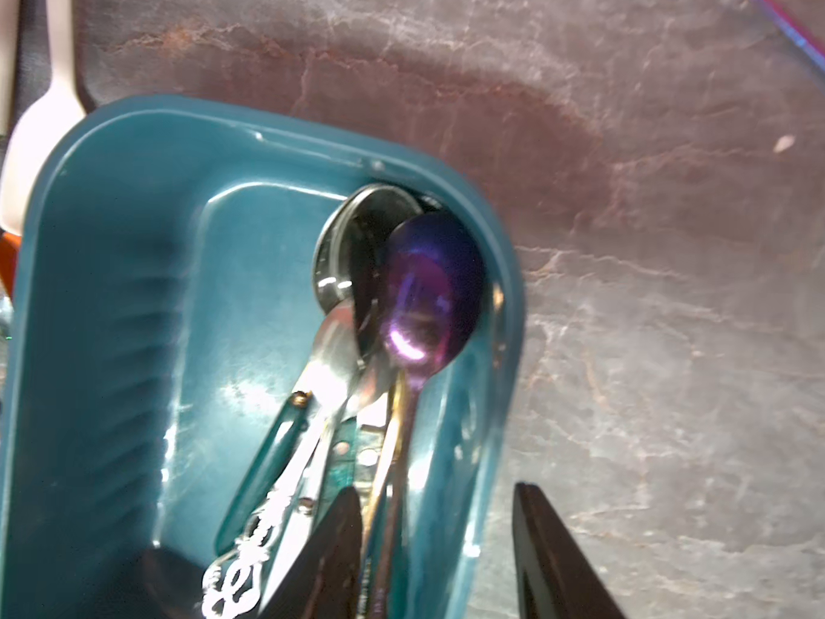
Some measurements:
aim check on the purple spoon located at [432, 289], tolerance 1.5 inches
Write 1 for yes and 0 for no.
1

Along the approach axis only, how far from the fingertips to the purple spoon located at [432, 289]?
Around 6.8 centimeters

